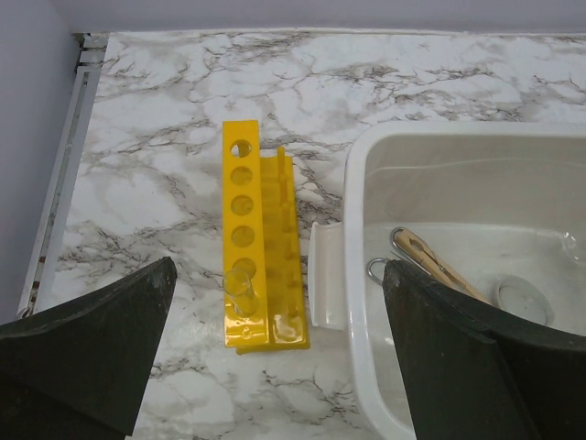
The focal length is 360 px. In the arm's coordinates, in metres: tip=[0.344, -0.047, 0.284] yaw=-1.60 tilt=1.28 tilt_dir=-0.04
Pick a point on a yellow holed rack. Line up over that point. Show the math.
Yellow holed rack: at (265, 320)
Spot straight below the gripper: (282, 335)
Offset right in the picture ≈ -0.013 m
Offset up in the picture ≈ 0.005 m
Picture right, in the arm's axes = (cos(yaw), sin(yaw)) = (cos(-1.60), sin(-1.60)) = (-0.029, -1.000)
Picture up, in the arm's axes = (-sin(yaw), cos(yaw)) = (1.000, -0.029)
Move = offset right * picture right + offset up * picture up = -0.013 * (-0.029, -1.000) + 0.005 * (1.000, -0.029) = (0.005, 0.013) m
Target = tip + move = (0.344, -0.047) + (0.005, 0.013) = (0.349, -0.034) m
Length of the move = sqrt(0.005^2 + 0.013^2) = 0.014 m
Lined up to begin with (within 0.02 m)? 0.014 < 0.02, so yes
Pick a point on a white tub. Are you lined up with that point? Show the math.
White tub: at (489, 192)
Spot straight below the gripper: (282, 335)
Offset right in the picture ≈ 0.211 m
Offset up in the picture ≈ 0.133 m
Picture right, in the arm's axes = (cos(yaw), sin(yaw)) = (cos(-1.60), sin(-1.60)) = (-0.029, -1.000)
Picture up, in the arm's axes = (-sin(yaw), cos(yaw)) = (1.000, -0.029)
Move = offset right * picture right + offset up * picture up = 0.211 * (-0.029, -1.000) + 0.133 * (1.000, -0.029) = (0.127, -0.215) m
Target = tip + move = (0.344, -0.047) + (0.127, -0.215) = (0.471, -0.262) m
Length of the move = sqrt(0.127^2 + (-0.215)^2) = 0.250 m
Lined up (within 0.02 m)? 0.250 >= 0.02, so no
